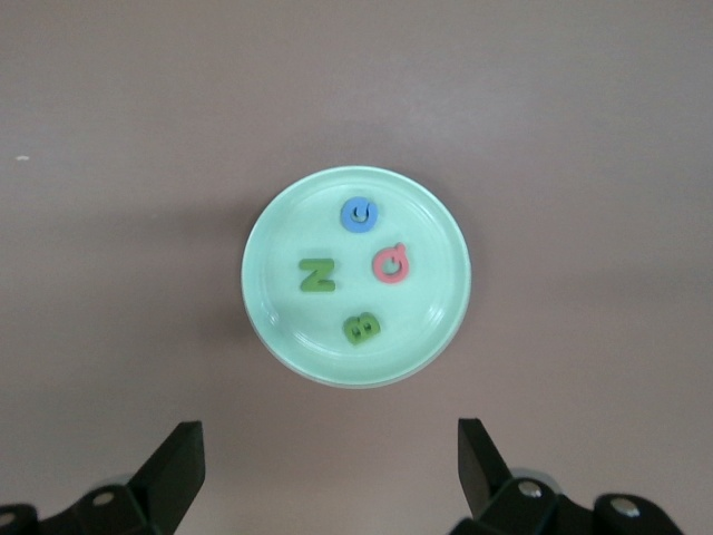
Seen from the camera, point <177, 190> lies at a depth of 38.1cm.
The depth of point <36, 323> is 41.0cm.
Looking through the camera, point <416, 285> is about 40.0cm away.
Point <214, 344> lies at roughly 41.7cm from the camera.
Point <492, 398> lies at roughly 43.3cm from the camera.
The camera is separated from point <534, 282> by 40.3cm.
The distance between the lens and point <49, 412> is 43.4cm.
